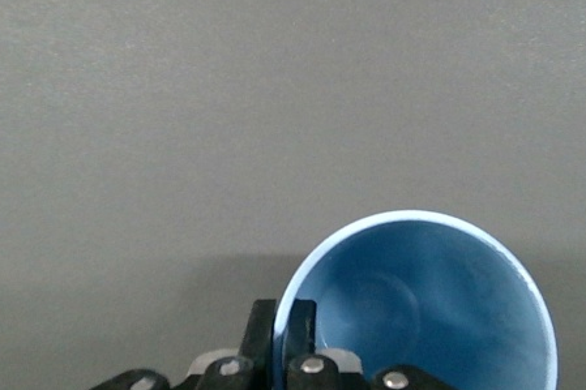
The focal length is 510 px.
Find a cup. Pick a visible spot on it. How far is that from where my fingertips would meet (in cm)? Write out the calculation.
Where the fingertips would meet: pixel (285, 352), depth ~ 16.4 cm
Cup: pixel (410, 286), depth ~ 20.5 cm
Ahead = object depth - fingertip depth = 20.5 - 16.4 = 4.1 cm
Right of the fingertips ~ 4.8 cm
Down from the fingertips ~ -1.1 cm
Straight-line distance = sqrt(ahead**2 + right**2 + down**2) = sqrt(4.1**2 + 4.8**2 + (-1.1)**2) = 6.4 cm
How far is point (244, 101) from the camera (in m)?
0.251
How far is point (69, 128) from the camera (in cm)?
24.6
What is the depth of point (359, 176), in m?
0.255
